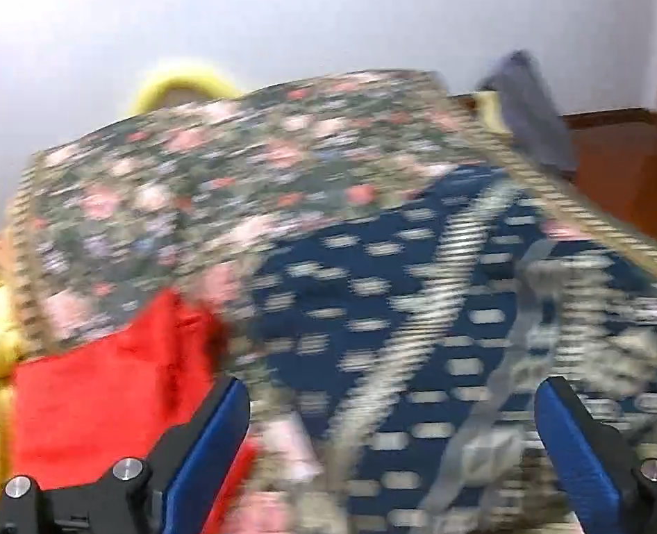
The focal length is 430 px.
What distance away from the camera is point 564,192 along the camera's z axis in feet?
1.608

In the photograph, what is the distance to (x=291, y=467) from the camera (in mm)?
254

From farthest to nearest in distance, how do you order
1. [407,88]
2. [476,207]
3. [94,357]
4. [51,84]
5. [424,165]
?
[51,84] → [407,88] → [424,165] → [94,357] → [476,207]

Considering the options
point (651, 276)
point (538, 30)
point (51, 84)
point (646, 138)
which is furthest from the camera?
point (646, 138)

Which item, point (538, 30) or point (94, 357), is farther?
point (538, 30)

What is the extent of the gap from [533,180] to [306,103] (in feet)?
1.143

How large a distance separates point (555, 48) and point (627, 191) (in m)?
0.642

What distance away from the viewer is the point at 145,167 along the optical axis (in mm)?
530

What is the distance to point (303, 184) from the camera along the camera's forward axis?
19.20 inches

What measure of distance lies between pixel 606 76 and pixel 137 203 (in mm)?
1948

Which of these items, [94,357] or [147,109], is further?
[147,109]

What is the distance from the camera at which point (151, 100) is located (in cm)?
118.7

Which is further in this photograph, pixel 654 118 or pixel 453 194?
pixel 654 118

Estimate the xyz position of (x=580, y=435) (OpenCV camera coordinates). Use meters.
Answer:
(0.056, 0.039, 0.078)

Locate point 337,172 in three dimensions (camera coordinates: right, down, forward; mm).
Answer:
(9, -106, 474)

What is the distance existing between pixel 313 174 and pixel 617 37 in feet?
5.851

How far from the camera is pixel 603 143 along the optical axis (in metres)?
1.537

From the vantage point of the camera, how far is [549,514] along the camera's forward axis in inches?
7.17

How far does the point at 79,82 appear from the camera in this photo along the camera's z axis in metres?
1.091

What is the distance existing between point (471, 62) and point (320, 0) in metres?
0.599

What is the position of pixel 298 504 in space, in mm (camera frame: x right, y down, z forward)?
(-23, 144, 231)

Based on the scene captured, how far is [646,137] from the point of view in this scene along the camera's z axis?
1.565m
